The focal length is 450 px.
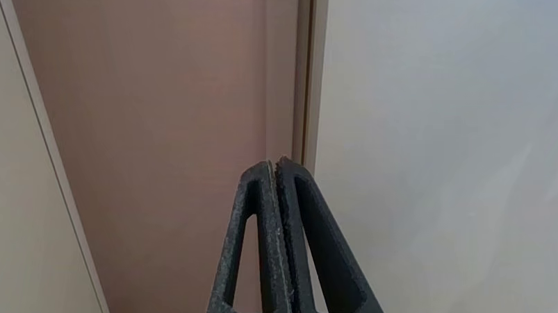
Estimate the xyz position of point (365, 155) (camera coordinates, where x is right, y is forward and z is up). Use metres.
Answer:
(0.105, 0.570, 0.000)

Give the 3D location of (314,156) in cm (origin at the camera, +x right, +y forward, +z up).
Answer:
(4.2, 56.3, -0.1)

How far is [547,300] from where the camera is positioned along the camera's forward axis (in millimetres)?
782

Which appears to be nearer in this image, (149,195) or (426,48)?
(426,48)

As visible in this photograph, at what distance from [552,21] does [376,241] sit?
329mm

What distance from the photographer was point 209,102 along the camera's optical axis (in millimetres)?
578

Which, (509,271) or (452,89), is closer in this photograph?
(452,89)

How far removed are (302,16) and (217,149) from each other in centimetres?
20.4

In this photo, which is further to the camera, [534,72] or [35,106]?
[534,72]

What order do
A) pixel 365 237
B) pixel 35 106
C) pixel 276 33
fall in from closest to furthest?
pixel 35 106, pixel 276 33, pixel 365 237

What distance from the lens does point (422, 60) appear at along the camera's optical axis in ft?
1.702

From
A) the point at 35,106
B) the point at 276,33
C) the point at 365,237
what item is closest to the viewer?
the point at 35,106

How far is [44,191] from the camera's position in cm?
44.7

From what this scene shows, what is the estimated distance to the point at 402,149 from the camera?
57.5 centimetres

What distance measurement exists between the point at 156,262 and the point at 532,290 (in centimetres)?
61.6

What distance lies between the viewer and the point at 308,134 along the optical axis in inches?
22.15

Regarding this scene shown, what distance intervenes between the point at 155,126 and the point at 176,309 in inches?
13.91

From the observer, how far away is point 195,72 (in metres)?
0.557

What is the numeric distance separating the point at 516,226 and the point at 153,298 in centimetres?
57.7

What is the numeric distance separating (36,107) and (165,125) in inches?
6.69

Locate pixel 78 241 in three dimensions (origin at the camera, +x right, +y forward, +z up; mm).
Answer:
(-251, 536, -106)

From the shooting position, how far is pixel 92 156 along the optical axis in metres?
0.593

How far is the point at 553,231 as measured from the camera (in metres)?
0.694
